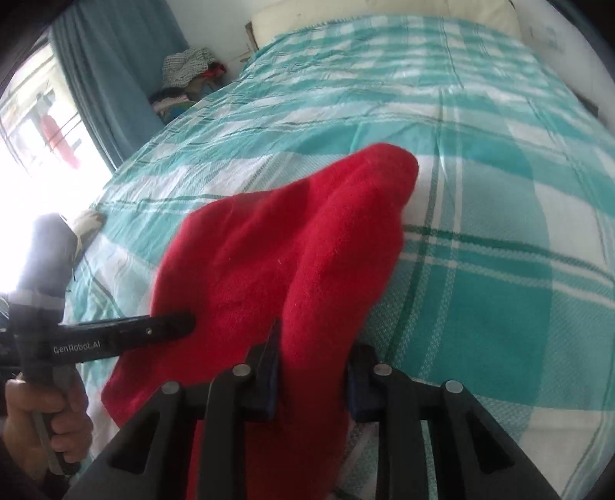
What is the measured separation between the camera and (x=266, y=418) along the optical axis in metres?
0.064

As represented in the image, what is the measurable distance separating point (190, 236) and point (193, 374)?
0.094m

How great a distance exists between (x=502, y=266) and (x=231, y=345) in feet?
0.542

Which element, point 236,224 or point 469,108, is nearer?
point 236,224

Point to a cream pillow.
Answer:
[384,12]

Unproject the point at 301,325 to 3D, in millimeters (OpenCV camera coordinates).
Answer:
(-3, 24, 92)

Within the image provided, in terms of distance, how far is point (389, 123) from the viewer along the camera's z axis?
0.217 m

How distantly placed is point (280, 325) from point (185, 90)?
2.194 m

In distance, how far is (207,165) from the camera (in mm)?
303

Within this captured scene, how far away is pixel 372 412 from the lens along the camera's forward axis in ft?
0.208

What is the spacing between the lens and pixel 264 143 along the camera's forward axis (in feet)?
0.933

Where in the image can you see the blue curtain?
[107, 77]

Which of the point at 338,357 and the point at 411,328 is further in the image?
the point at 411,328

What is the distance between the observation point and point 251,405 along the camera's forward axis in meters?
0.065

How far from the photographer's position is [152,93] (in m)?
1.229

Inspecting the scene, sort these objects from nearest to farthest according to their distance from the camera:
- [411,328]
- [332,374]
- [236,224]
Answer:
1. [332,374]
2. [411,328]
3. [236,224]

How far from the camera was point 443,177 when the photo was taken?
15.2 cm

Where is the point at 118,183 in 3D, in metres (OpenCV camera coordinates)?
(-0.649, -0.276, 0.573)

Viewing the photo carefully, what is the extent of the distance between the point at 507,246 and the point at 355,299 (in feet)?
0.361

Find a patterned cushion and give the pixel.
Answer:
[87,223]
